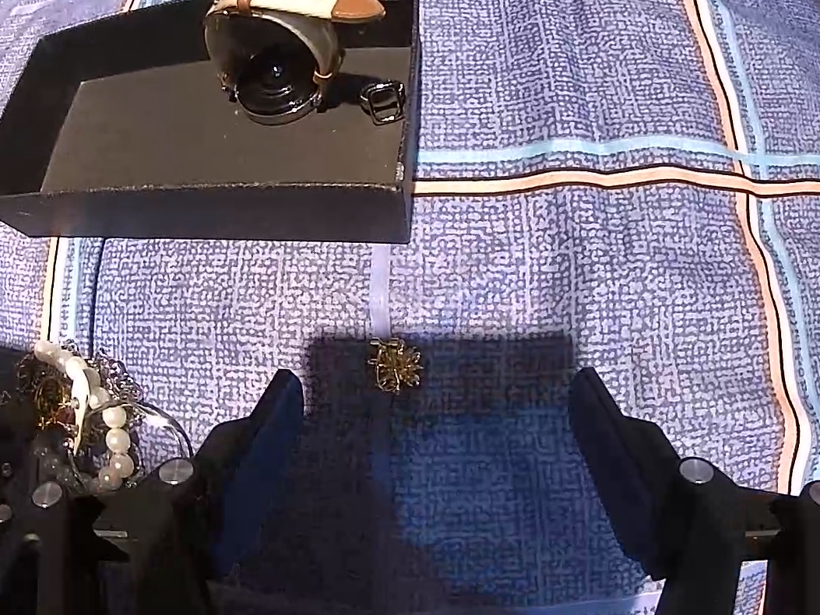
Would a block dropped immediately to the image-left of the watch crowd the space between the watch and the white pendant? yes
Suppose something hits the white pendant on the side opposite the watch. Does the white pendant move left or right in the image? right
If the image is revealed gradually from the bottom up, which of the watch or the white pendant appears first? the white pendant
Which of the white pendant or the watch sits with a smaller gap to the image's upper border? the watch
